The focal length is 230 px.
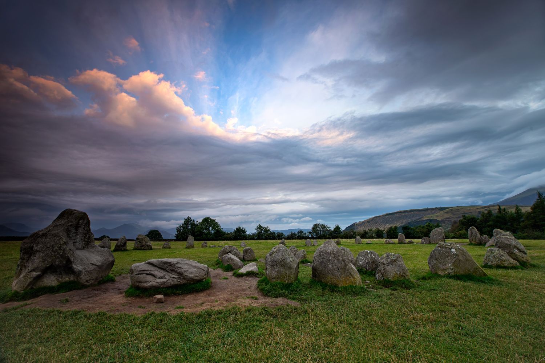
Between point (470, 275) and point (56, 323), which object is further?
point (470, 275)

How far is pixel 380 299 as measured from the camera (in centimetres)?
1066

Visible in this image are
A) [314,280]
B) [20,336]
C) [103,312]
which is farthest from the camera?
[314,280]

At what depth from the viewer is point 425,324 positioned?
26.9 feet

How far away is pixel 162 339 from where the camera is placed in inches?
293

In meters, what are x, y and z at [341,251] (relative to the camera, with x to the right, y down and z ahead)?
(3.91, 3.97, 13.05)

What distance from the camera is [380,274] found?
45.7ft

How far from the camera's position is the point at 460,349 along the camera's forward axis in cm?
670

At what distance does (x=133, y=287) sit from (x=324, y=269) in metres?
10.2

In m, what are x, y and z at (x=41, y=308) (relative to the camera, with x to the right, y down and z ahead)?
(-10.02, 5.52, 10.02)

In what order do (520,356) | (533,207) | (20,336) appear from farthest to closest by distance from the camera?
(533,207) → (20,336) → (520,356)

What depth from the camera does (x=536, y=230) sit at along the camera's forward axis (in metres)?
53.0

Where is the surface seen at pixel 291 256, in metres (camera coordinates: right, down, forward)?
(1.08, 4.34, 13.29)

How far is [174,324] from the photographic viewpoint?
839 cm

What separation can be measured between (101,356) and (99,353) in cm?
21

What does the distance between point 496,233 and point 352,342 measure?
3664cm

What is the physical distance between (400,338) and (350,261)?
600 centimetres

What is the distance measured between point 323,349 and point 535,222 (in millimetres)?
75087

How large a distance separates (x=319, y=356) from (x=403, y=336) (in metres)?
3.14

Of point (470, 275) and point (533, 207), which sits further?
point (533, 207)

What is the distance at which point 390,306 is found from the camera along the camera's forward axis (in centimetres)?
985

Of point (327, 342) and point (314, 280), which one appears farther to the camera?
point (314, 280)

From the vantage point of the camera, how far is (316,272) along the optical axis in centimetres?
1323
